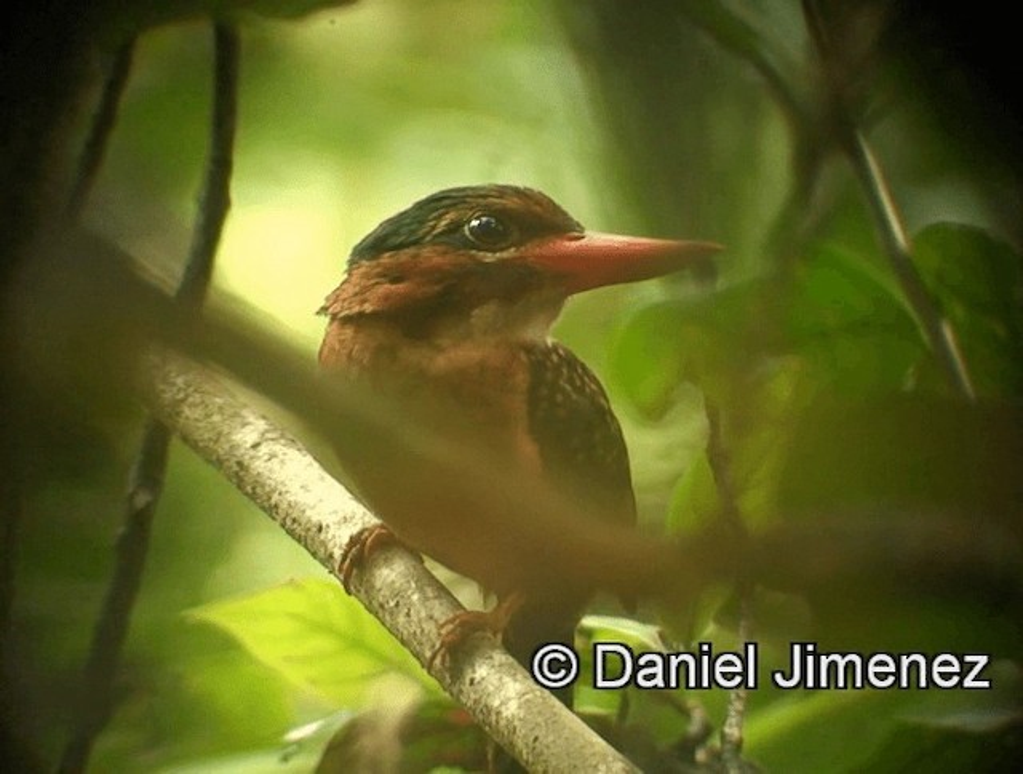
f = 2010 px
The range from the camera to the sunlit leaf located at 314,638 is 22.4 in.
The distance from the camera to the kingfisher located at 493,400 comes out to 22.1 in.
